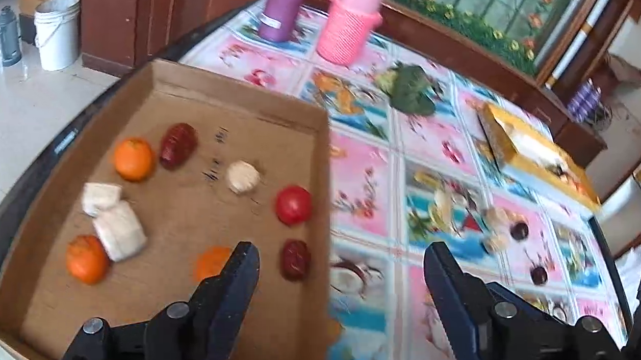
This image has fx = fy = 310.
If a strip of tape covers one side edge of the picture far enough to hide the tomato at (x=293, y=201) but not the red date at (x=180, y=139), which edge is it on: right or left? Right.
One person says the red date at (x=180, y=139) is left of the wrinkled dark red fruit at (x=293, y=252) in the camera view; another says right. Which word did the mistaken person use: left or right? Right.
